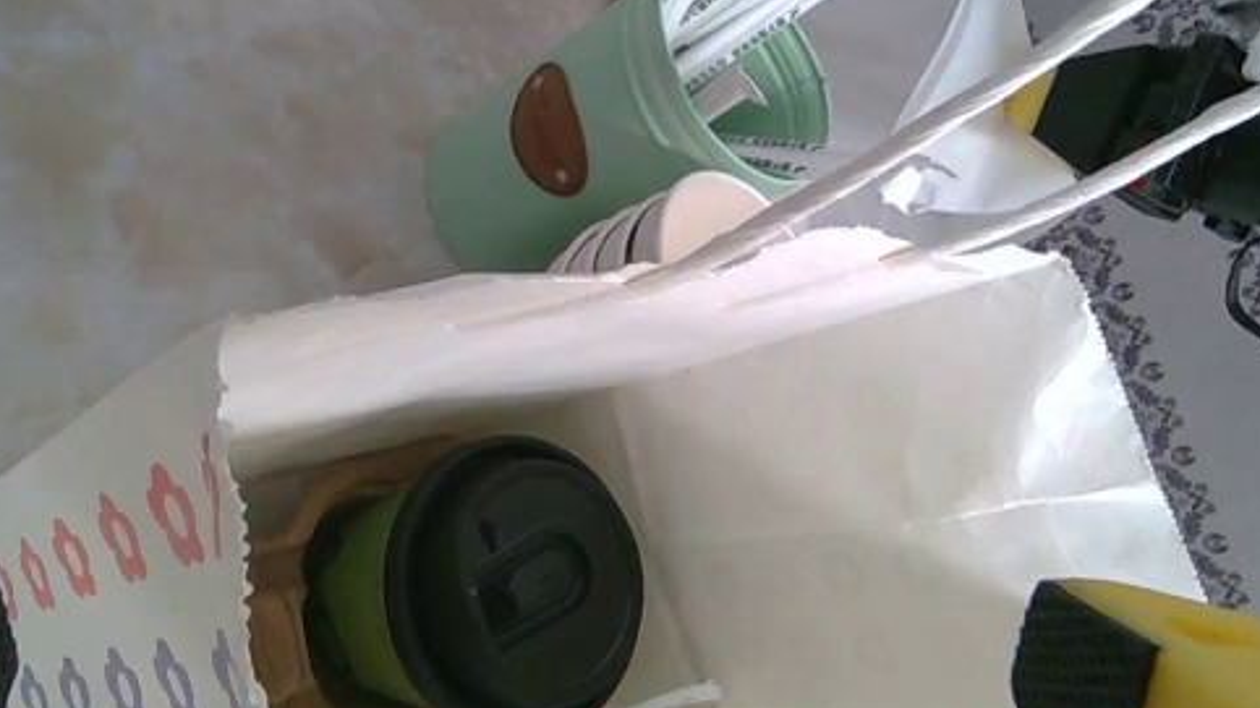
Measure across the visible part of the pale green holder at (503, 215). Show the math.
Physical size ≈ 18.2 cm
Opposite edges: (428, 175), (812, 54)
Size in the image = √((812 − 428)² + (175 − 54)²) = 403 px
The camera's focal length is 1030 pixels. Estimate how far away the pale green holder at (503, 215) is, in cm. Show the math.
Distance = focal length × physical size / size in the image = 1030 × 18.2 / 403 = 46.5 cm
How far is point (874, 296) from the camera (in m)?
0.246
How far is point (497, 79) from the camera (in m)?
0.550
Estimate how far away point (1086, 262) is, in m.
0.758
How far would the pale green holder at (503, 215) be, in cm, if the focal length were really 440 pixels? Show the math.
Distance = focal length × physical size / size in the image = 440 × 18.2 / 403 = 19.9 cm
